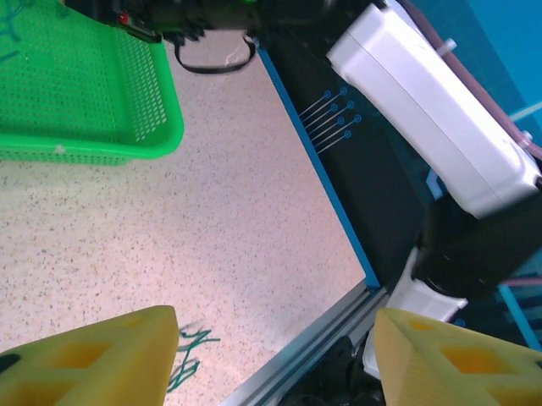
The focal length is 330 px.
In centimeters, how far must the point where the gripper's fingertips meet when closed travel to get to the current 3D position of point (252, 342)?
43.4

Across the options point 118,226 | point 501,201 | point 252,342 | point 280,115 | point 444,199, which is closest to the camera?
point 501,201

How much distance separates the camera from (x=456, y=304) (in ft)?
0.998

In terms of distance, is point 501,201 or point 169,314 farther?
point 501,201

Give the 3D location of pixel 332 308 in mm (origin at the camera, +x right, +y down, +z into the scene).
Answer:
(119, 205, 637)

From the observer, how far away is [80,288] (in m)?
0.368

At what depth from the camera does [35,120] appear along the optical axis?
0.404m

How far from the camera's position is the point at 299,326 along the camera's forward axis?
56.4 cm

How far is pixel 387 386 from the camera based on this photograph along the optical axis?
3.33 inches

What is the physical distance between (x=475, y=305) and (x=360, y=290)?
0.219 meters

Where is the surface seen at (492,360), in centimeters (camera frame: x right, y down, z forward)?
(4.5, 3.2, 6.6)

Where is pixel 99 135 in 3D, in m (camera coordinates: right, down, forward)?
(-0.237, -0.092, 0.452)

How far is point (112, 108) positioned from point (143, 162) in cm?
9.2

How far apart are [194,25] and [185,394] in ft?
1.328

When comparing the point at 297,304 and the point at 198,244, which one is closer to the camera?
the point at 198,244

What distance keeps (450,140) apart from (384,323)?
0.214 metres

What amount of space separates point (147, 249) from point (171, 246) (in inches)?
1.38

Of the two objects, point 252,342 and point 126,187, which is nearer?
point 126,187

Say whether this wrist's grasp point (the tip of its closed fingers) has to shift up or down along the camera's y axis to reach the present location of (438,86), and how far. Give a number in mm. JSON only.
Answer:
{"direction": "up", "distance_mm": 118}

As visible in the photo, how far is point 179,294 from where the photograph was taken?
1.455ft

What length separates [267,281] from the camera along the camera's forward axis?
556 millimetres

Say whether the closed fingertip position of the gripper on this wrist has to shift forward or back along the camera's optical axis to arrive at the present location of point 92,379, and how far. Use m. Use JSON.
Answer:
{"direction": "back", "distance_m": 0.035}

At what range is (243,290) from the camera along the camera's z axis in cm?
51.5

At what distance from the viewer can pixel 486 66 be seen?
1.910ft

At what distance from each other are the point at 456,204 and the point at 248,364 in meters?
0.350

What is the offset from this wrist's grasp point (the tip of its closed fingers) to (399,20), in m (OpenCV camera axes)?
(0.088, -0.161, 0.133)

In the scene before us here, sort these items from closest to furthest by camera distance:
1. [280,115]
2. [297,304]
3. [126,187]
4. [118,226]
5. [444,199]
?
[444,199], [118,226], [126,187], [297,304], [280,115]
